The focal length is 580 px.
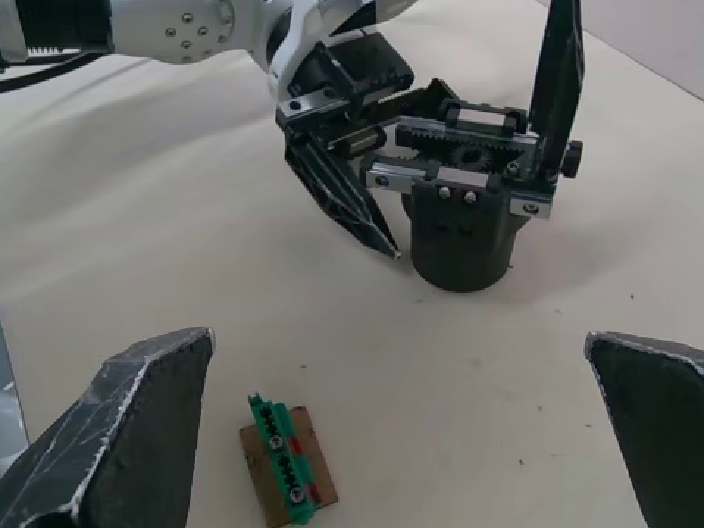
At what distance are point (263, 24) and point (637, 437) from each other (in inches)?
10.93

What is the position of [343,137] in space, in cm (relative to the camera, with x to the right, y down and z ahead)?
(-0.4, -5.6, 26.0)

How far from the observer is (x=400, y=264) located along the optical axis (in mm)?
266

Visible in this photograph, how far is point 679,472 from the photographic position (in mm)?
76

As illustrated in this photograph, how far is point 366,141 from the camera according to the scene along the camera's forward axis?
26.2cm

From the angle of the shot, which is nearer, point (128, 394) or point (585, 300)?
point (128, 394)

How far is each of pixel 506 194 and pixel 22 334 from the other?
0.707ft

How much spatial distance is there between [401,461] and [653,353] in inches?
5.53

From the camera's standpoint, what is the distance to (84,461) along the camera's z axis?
6.1cm

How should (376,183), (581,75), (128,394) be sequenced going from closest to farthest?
(128,394) → (581,75) → (376,183)

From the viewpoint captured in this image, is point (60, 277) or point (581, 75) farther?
point (60, 277)

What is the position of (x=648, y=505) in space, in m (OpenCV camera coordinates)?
(0.045, 0.036, 0.084)

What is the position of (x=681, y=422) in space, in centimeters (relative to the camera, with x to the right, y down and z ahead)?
(4.4, 2.1, 7.5)

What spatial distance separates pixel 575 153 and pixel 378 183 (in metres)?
0.077

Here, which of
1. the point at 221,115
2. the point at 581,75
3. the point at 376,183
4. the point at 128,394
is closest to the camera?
the point at 128,394

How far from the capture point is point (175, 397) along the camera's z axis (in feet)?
0.275

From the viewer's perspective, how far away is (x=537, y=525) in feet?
0.619

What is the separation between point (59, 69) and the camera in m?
0.394

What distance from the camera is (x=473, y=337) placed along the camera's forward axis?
239mm

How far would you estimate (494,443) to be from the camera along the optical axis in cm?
20.9

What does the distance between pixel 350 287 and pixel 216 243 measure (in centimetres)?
7.2

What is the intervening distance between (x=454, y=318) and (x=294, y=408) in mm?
78

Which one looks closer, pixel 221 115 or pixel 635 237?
pixel 635 237
